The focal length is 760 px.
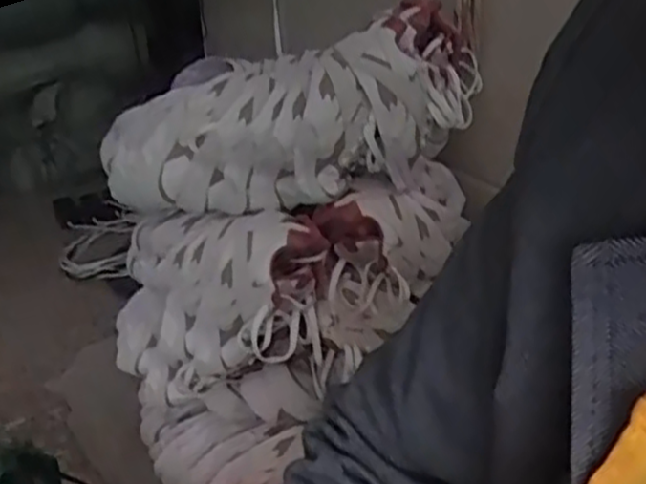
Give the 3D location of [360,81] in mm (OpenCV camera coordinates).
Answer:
(34, -146, 685)

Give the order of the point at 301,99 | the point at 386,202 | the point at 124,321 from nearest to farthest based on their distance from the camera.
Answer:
the point at 301,99 → the point at 386,202 → the point at 124,321

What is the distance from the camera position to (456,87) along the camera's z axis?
803mm

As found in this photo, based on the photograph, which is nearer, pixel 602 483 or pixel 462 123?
pixel 602 483

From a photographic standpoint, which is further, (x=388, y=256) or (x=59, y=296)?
(x=59, y=296)

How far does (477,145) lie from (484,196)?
7.2 cm

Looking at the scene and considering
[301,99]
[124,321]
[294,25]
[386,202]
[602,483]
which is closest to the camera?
[602,483]

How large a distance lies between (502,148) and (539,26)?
0.453 feet

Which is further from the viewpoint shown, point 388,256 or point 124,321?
point 124,321

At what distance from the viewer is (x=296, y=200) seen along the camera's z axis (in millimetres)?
769

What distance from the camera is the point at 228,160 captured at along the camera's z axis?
72.4 centimetres

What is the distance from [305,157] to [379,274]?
170mm

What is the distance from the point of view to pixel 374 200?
75.9 cm

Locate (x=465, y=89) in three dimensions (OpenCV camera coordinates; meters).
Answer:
(0.154, -0.165, 0.814)

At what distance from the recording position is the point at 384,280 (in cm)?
80.9

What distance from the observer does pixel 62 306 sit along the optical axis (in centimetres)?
111.0

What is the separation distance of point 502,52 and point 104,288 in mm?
670

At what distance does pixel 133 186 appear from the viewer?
0.738 m

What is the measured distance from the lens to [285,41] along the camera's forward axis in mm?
1072

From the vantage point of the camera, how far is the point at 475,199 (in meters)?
0.913

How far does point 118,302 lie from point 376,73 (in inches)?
25.00

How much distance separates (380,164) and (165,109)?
8.37 inches

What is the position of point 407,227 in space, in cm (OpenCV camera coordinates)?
(8.7, -1.5, 77.8)
